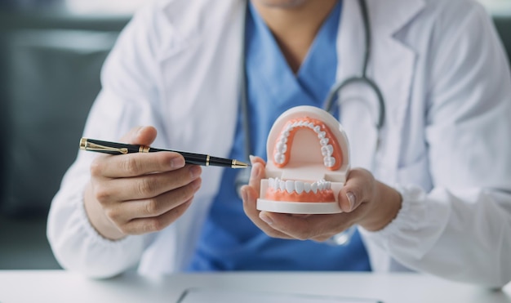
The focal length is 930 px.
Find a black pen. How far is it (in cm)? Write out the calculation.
Pixel: (150, 149)
Edges: (80, 143), (248, 166)
Size in the image = √((248 − 80)² + (166 − 143)²) = 170 px
Actual size ≈ 13.7 cm
Depth = focal length × actual size ÷ size in the image = 930 × 13.7 ÷ 170 = 74.9 cm
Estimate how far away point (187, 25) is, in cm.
99.2
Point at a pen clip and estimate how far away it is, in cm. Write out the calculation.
Pixel: (99, 147)
Edges: (80, 144), (127, 152)
Size in the image = √((127 − 80)² + (152 − 144)²) = 48 px
Actual size ≈ 3.9 cm
Depth = focal length × actual size ÷ size in the image = 930 × 3.9 ÷ 48 = 75.6 cm
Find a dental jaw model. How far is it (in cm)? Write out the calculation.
Pixel: (304, 163)
Edges: (293, 213), (317, 108)
Size in the image = √((317 − 293)² + (213 − 108)²) = 108 px
Actual size ≈ 8.5 cm
Depth = focal length × actual size ÷ size in the image = 930 × 8.5 ÷ 108 = 73.2 cm
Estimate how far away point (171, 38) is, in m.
0.985
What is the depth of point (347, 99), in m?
0.948
